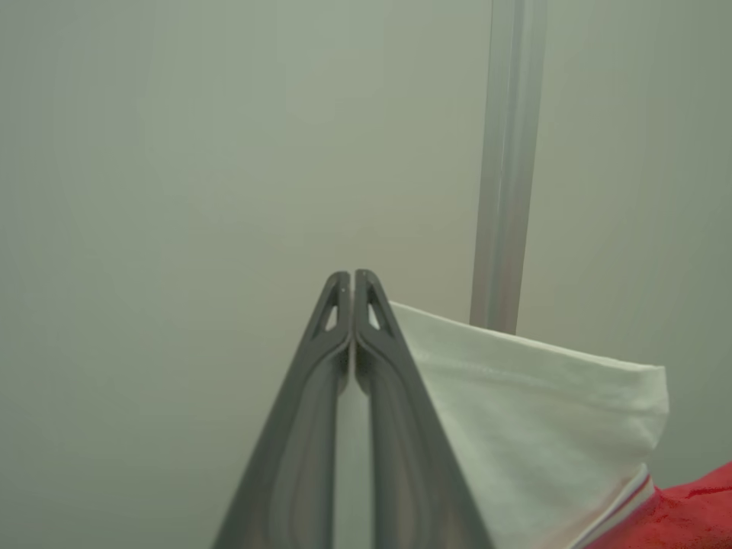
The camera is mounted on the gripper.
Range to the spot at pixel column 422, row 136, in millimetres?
approximately 450 millimetres
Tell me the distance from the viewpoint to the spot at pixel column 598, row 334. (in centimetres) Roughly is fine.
approximately 58 centimetres
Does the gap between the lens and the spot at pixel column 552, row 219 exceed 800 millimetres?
no
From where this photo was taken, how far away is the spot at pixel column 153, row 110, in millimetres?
approximately 371 millimetres
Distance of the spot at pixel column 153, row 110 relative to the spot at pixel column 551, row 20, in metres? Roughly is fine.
approximately 0.48 metres
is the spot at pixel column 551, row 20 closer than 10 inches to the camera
no
